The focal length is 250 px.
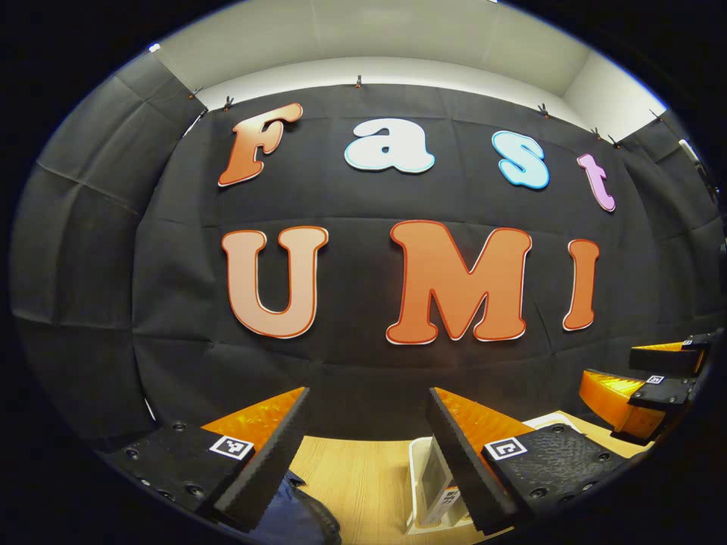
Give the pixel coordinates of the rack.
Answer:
[419,468]

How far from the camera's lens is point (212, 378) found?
59.0cm

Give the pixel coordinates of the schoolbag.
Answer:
(294,518)

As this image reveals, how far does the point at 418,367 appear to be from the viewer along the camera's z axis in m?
0.546

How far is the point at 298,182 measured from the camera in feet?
1.926

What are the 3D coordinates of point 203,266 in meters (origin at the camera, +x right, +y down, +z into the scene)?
(-0.476, -0.026, 0.607)

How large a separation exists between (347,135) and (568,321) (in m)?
0.885

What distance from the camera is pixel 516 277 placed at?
0.520 meters

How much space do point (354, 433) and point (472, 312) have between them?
518mm

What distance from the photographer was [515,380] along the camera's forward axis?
1.707 feet

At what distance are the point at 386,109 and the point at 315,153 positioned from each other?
0.283 meters

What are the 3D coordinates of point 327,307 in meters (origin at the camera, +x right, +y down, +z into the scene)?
(-0.086, 0.094, 0.563)

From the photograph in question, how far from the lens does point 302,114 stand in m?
0.604

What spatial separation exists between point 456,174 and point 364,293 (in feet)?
1.393

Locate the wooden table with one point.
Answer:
[358,477]

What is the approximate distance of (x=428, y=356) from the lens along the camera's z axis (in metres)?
0.542

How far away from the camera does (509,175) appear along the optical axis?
543 millimetres
